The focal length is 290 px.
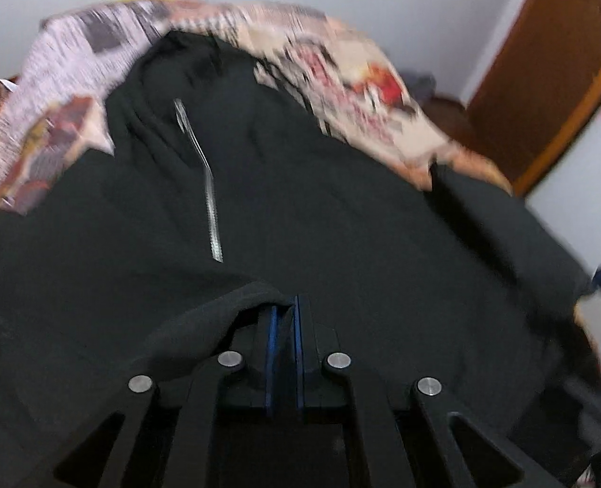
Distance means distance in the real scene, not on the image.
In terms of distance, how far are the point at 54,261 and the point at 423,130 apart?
0.520 m

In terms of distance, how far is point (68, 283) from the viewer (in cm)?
13.4

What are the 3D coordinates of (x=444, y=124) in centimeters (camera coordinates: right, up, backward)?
(93.7, 76.2, -160.5)

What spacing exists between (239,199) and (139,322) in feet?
0.365

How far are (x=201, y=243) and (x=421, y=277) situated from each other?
167 mm

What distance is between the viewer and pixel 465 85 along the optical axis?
1670 millimetres

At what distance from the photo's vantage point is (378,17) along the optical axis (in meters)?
1.112

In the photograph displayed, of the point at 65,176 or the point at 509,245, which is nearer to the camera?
the point at 65,176

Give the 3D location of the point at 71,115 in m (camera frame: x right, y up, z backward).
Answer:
(-0.284, 0.158, -0.252)

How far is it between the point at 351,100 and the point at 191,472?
19.10 inches

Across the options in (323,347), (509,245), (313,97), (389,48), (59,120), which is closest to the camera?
(323,347)

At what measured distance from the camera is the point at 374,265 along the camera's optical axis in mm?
211

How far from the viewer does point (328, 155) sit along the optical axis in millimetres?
249

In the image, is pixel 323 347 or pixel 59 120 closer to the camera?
pixel 323 347

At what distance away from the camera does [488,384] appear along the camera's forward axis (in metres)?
0.163

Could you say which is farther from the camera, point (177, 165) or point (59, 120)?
point (59, 120)

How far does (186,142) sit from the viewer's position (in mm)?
217

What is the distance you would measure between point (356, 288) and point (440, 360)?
0.268 ft

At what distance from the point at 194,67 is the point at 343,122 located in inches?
7.61

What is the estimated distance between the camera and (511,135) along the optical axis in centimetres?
142.3

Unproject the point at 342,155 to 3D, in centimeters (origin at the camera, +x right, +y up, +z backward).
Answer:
(3.9, 8.0, -25.7)

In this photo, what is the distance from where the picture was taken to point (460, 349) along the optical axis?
0.182 meters

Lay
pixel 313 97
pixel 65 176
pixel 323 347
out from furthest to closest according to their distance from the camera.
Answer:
pixel 313 97
pixel 65 176
pixel 323 347
